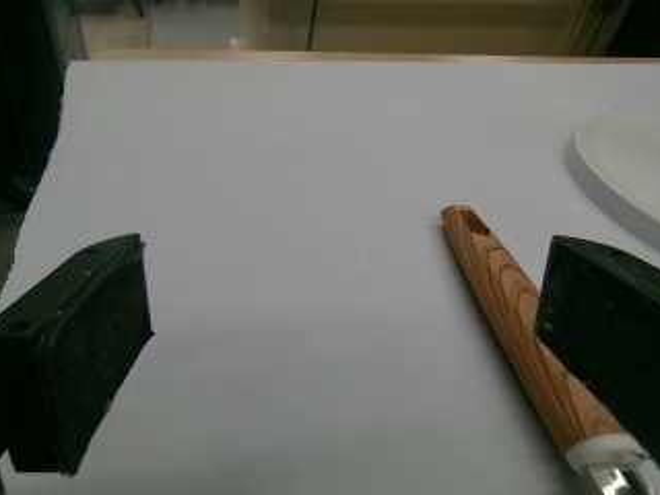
camera-to-surface at (483, 399) distance: 15 centimetres
farther item, the surface at (417, 137) vs the surface at (217, 333): the surface at (417, 137)
the surface at (128, 289) or the surface at (106, 133) in front: the surface at (128, 289)
the surface at (232, 172) depth from viewpoint: 24 centimetres
the surface at (166, 124) depth value: 27 centimetres
